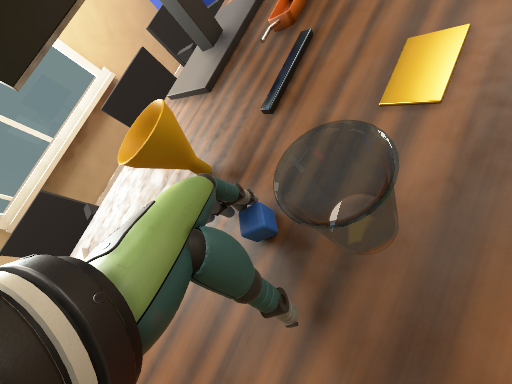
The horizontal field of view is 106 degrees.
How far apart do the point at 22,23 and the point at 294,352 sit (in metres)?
0.582

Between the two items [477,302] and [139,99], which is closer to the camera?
[477,302]

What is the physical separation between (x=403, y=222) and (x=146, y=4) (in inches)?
163.71

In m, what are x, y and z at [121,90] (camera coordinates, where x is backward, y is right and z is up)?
(-1.156, -0.801, 0.605)

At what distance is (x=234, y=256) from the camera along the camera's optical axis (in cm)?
10.1

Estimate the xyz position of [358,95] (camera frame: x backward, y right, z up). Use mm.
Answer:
(-226, 120, 113)

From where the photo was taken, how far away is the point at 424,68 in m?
0.190

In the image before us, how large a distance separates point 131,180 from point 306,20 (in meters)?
0.569

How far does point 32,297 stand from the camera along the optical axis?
46 mm

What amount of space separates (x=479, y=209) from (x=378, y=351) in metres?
0.120

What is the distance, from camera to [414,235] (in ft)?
0.485

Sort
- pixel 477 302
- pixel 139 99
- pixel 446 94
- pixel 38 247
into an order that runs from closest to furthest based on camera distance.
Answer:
pixel 477 302 → pixel 446 94 → pixel 139 99 → pixel 38 247

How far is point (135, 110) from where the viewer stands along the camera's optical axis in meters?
1.228

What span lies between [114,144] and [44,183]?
37.58 inches

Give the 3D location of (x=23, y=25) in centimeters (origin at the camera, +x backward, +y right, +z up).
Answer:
(-30.6, -36.7, 26.3)

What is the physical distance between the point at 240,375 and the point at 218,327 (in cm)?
4.7

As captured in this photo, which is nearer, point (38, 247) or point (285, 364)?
point (285, 364)

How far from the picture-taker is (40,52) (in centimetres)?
33.1

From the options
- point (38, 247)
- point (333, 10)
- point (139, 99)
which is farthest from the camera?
point (38, 247)

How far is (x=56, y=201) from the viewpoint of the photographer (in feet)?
4.485

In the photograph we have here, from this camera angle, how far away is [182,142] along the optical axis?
0.274 meters

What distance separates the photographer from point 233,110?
0.380 m

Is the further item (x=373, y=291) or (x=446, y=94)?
(x=446, y=94)
